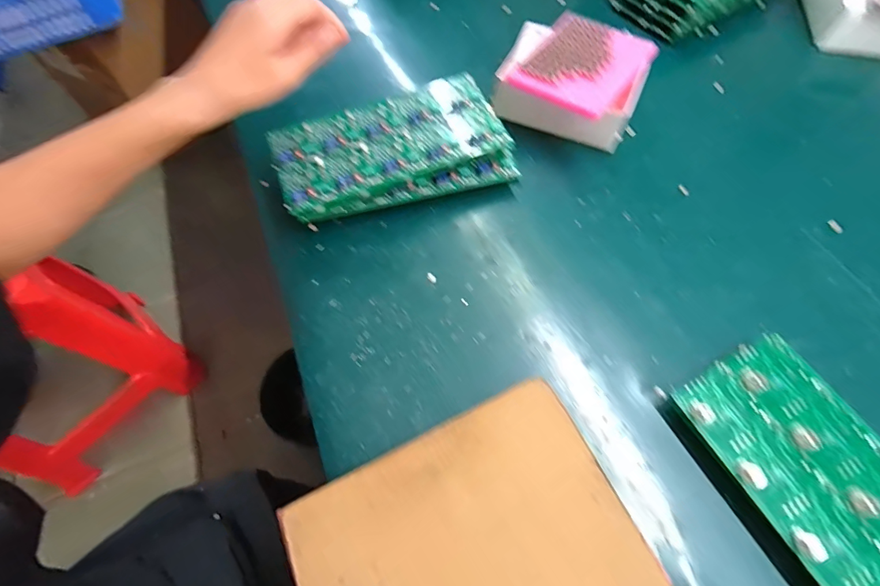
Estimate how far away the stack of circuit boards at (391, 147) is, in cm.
46.1
